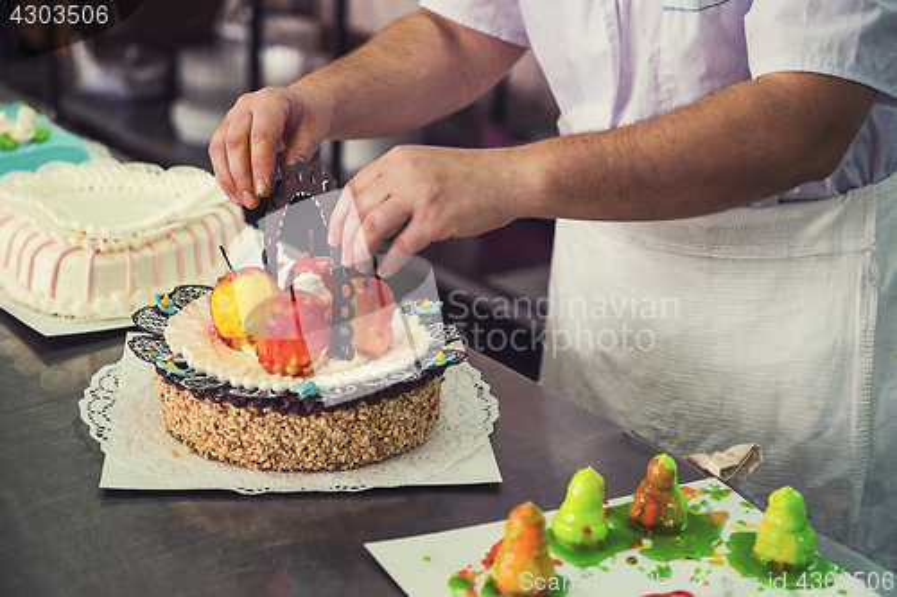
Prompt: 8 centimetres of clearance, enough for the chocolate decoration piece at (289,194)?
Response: yes

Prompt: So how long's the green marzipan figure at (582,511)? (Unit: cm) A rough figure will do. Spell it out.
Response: six centimetres

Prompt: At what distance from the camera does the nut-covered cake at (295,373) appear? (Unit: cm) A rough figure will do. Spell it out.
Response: ninety-nine centimetres

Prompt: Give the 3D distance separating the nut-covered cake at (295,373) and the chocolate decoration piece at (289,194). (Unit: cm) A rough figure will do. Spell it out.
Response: fourteen centimetres

